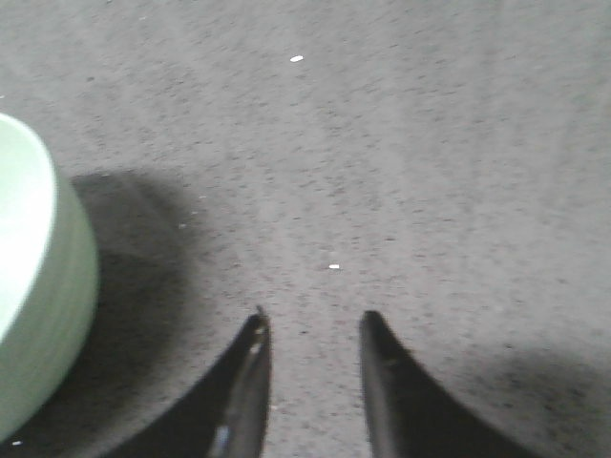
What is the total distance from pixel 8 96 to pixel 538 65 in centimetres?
44.5

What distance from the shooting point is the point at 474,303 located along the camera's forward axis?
0.797 feet

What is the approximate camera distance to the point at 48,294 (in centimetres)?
19.4

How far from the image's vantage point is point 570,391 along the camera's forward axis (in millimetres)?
213

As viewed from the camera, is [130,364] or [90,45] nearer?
[130,364]

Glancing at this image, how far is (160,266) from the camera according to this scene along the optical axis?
296 millimetres

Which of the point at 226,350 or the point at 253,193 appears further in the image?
the point at 253,193

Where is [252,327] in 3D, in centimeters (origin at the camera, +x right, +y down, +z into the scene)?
(-1.3, 2.4, 10.5)

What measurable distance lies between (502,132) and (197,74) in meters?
0.25

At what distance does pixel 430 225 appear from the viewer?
27.3 cm

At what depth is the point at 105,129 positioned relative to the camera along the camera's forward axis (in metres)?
0.38

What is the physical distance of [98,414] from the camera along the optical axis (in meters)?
0.25

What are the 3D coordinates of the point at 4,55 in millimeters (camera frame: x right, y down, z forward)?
(-305, -163, 471)

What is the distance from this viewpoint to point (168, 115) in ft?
1.22

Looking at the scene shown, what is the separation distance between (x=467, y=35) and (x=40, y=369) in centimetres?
34.4

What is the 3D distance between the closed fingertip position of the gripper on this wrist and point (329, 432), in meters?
0.13

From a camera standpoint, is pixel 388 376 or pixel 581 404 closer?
pixel 388 376

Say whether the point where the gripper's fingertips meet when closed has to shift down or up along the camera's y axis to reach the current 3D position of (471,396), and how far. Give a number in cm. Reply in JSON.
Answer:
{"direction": "down", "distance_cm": 5.1}

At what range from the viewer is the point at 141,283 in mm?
292

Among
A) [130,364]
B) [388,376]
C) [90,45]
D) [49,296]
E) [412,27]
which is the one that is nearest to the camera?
[388,376]

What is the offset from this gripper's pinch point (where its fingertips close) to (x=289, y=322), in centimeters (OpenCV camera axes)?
(-1.1, 2.6, 14.1)

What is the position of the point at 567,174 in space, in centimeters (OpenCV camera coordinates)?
(14.9, -2.6, 27.3)

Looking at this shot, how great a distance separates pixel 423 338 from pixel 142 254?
182 mm

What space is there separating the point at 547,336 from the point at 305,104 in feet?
0.72

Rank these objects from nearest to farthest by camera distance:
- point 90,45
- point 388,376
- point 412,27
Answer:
point 388,376 → point 412,27 → point 90,45

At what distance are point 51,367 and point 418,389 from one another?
193mm

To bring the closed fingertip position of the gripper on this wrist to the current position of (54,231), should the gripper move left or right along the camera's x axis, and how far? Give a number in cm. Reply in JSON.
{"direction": "left", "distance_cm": 10.9}
